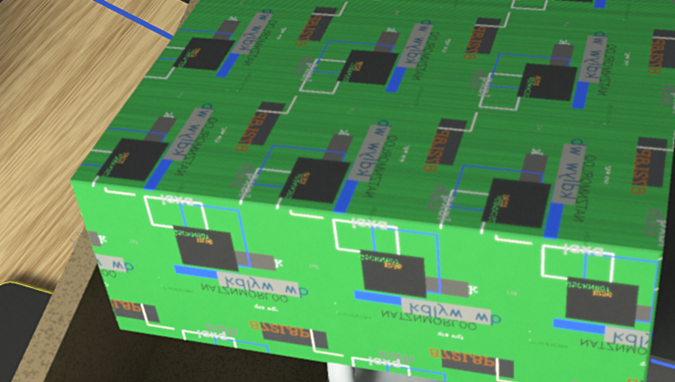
Calculate the distance from the box at [403, 176] to the surface at [115, 103]. No need to be exact. Say it as you would aloud. -> Two hundred ninety-nine millimetres
Work out how far the surface at [673, 5] is from the camera's viewpoint. No need to be exact. Say it as you would aloud. -> Three hundred fifty-seven millimetres
The surface at [84, 266] vs the box at [403, 176]: how much deeper into the scene is the first? No need to be exact. Say it as you would aloud. -> Eighty-four millimetres
Which one's further back, the surface at [115, 103] or the surface at [171, 127]? -> The surface at [115, 103]
Camera-to-surface at [303, 10] range? No need to be exact. Say it as you would aloud. -> Three hundred seventy-eight millimetres
I'm trying to figure out if the surface at [91, 302] or the surface at [457, 168] is closer to the camera. Which? -> The surface at [457, 168]
Roughly how far is the surface at [84, 266] from the surface at [457, 168] in the actual scene? No need to be exact. Say it as you would aloud. -> One hundred fifty-three millimetres
